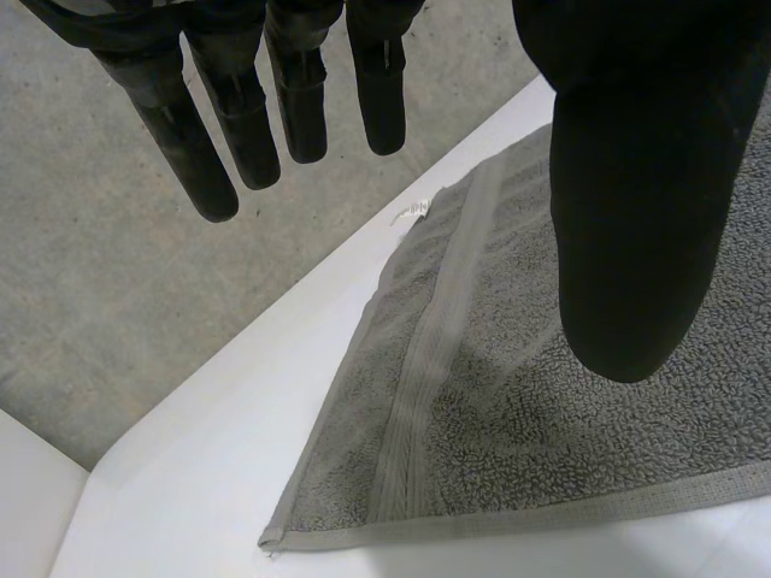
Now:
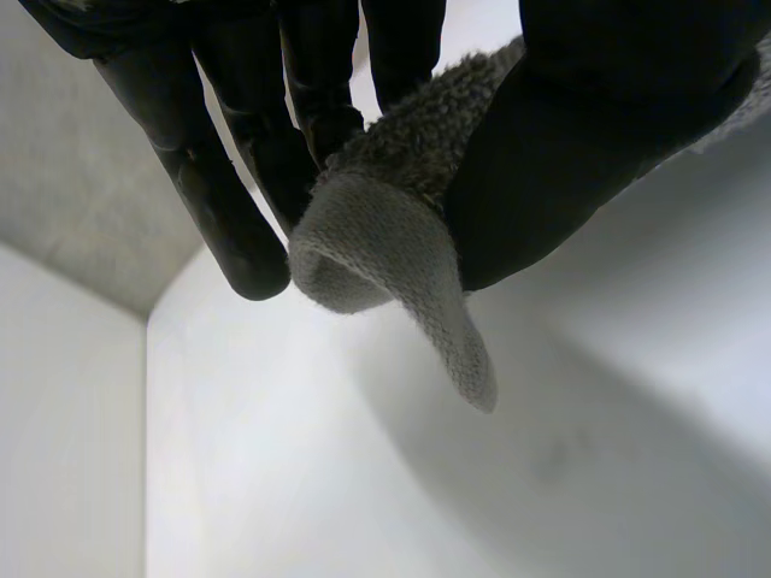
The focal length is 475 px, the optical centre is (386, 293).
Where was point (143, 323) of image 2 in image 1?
[85, 474]
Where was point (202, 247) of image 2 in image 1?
[174, 389]
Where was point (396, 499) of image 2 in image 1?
out of view
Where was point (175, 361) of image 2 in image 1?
[97, 535]
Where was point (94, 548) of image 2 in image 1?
out of view
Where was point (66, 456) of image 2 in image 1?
out of view
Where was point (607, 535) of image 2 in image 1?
out of view
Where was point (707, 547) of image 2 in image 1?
out of view
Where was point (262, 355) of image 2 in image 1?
[191, 552]
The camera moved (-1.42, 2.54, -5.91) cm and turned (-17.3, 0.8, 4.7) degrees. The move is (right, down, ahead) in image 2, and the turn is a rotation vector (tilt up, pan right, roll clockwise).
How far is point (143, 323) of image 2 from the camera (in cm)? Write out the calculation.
Match in image 1: (85, 474)
Lens distortion: small
With the camera's turn undone = (85, 474) rotated by (17.3, -0.8, -4.7) degrees = (107, 346)
Disparity in x = 107 − 143 = -36 px
Pixels from centre = 107 − 386 = -279 px
Depth = (focal length × move right − pixels from centre × move ahead) / disparity = (475 × (-1.42) − (-279) × (-5.91)) / (-36) = (-674.5 − 1648.89) / (-36) = -2323.39 / (-36) = 64.5 cm
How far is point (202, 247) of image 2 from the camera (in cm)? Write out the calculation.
Match in image 1: (174, 389)
Lens distortion: small
With the camera's turn undone = (174, 389) rotated by (17.3, -0.8, -4.7) degrees = (173, 262)
Disparity in x = 173 − 202 = -29 px
Pixels from centre = 173 − 386 = -213 px
Depth = (focal length × move right − pixels from centre × move ahead) / disparity = (475 × (-1.42) − (-213) × (-5.91)) / (-29) = (-674.5 − 1258.83) / (-29) = -1933.33 / (-29) = 66.7 cm
